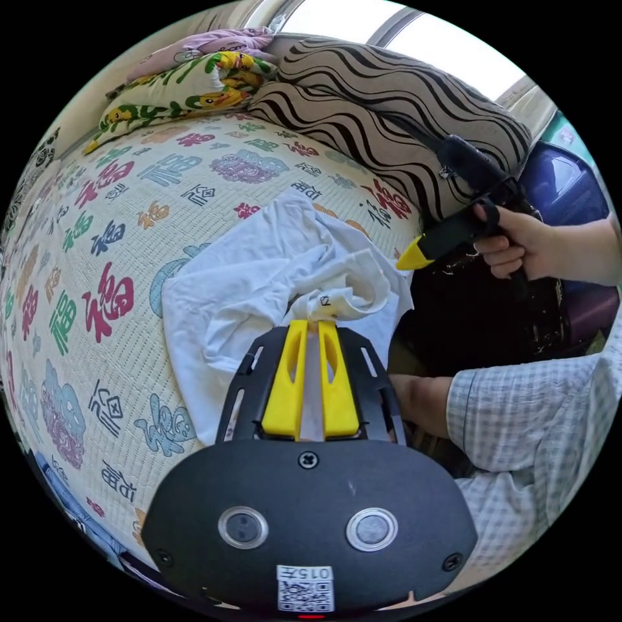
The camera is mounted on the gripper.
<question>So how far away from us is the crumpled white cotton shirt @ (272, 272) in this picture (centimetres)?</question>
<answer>Around 25.8 cm.</answer>
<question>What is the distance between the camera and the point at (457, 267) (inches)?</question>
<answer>Around 17.1 in.</answer>
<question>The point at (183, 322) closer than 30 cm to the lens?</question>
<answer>Yes.</answer>
